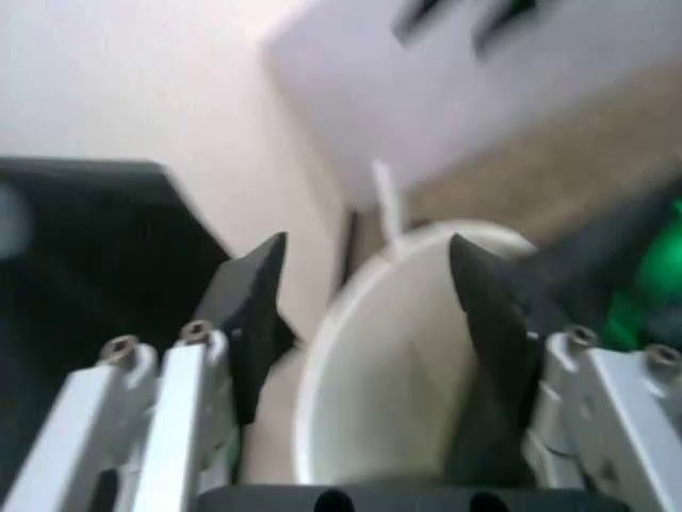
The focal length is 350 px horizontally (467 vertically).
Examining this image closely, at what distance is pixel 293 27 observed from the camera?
27.97 inches

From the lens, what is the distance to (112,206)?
33.1 centimetres

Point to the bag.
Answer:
(596,245)

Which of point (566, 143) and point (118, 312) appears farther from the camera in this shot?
point (566, 143)

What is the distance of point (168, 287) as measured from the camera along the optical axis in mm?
365

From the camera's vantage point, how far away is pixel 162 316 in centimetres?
36.1

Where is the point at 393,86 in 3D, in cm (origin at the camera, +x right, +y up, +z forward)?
(11.7, 28.3, 74.0)

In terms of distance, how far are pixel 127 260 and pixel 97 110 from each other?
0.179 m

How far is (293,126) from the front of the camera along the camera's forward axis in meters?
0.775

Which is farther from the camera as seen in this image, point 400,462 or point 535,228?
point 535,228

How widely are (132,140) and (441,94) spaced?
0.586 meters

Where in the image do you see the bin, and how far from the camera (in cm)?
[394,363], 42.1 cm

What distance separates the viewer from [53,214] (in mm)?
308

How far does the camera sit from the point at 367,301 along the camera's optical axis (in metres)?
0.400

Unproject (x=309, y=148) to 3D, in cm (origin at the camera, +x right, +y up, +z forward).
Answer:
(-7.1, 20.0, 81.2)

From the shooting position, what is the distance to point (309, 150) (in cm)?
81.0

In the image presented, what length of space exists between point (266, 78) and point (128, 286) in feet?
1.646

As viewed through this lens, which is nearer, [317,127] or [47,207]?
[47,207]

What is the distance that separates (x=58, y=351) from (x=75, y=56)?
0.932ft
